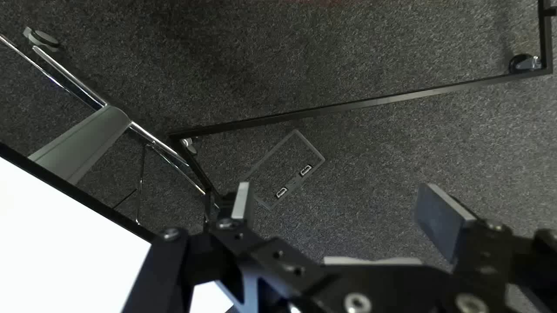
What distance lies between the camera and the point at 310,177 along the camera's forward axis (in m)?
1.332

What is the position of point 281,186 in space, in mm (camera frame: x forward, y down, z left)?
(1326, 135, -32)

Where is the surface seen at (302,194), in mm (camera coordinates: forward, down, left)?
(1361, 174, -131)

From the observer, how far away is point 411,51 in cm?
120.1

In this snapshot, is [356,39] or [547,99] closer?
[356,39]

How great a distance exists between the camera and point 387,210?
149.5cm

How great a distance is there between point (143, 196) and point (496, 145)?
1.639 meters

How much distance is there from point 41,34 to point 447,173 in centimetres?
172.4

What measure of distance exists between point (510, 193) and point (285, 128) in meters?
1.301

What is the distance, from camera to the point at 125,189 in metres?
1.208

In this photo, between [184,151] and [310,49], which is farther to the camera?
[310,49]

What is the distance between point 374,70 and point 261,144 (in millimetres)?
547

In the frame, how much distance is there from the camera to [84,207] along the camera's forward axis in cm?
41.6

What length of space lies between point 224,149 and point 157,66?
39.3 centimetres

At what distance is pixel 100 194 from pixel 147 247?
0.897m

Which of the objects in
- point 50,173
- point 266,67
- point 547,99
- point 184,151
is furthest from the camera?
point 547,99

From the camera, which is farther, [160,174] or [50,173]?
[160,174]

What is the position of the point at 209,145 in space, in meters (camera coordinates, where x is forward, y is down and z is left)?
(1.200, -0.041, 0.260)

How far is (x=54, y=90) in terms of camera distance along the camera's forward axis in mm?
1025

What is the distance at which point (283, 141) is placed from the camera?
4.091 ft

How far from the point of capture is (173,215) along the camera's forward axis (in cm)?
129.2

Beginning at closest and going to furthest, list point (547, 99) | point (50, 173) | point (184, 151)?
point (50, 173) < point (184, 151) < point (547, 99)

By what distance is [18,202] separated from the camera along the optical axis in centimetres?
39.7
